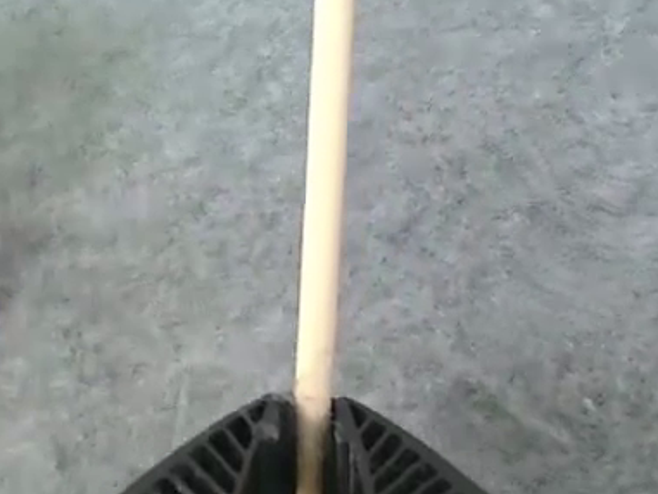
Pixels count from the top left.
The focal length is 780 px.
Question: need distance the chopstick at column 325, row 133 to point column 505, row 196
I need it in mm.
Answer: I'd say 118 mm.

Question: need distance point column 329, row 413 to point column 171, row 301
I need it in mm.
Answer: I'd say 126 mm.

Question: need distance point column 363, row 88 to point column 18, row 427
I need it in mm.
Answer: I'd say 161 mm.

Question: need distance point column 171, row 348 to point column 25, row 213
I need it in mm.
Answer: I'd say 95 mm.

